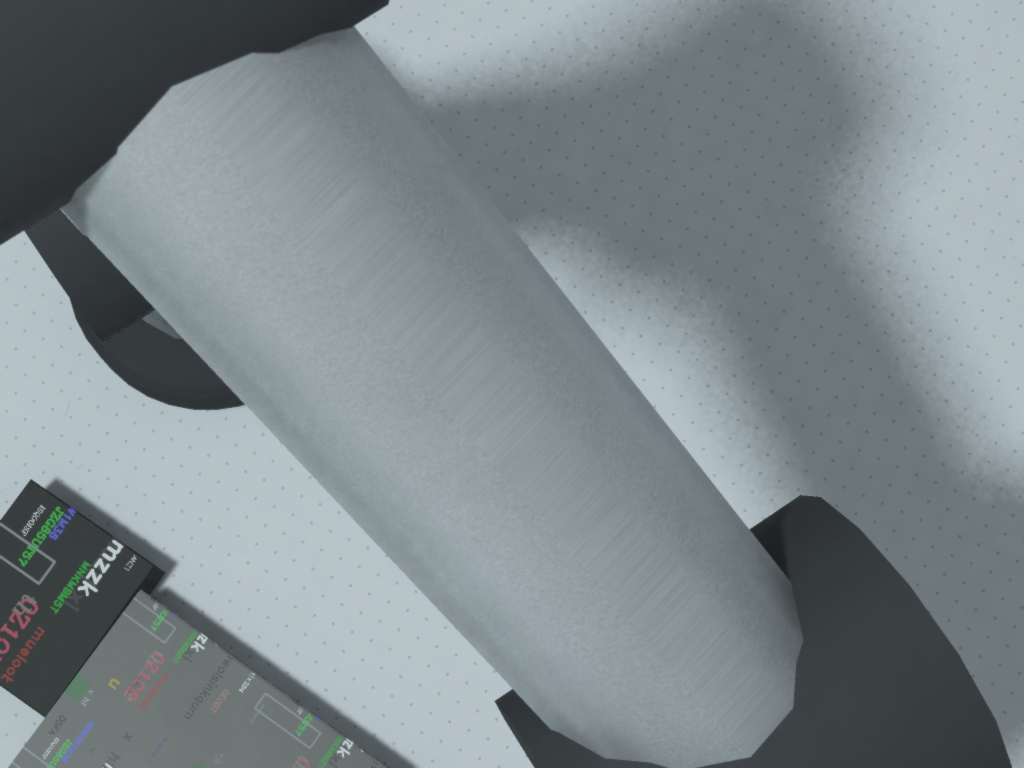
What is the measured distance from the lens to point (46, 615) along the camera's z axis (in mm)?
903

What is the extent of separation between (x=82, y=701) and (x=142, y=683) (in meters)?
0.027

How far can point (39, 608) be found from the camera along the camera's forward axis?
90.3 centimetres

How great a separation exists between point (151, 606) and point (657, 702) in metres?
0.453

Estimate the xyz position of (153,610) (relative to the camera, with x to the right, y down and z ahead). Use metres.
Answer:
(-0.159, 0.100, 0.900)

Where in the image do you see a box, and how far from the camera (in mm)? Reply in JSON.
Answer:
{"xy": [59, 593], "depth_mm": 905}

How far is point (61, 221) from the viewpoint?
2.444 ft

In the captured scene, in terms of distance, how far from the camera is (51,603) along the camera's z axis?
35.58 inches

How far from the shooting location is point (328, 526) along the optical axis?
36.98 inches

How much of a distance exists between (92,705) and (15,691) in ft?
0.117

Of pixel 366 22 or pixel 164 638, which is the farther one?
pixel 366 22

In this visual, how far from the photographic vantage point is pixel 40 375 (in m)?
0.954

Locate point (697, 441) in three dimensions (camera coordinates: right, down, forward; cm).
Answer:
(8.7, 2.7, 94.8)

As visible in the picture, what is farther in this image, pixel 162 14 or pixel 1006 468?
pixel 1006 468

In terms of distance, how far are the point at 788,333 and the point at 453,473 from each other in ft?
1.749

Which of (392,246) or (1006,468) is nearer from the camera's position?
(392,246)

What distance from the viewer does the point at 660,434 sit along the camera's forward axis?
48.5 centimetres

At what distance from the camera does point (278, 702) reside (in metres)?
0.892
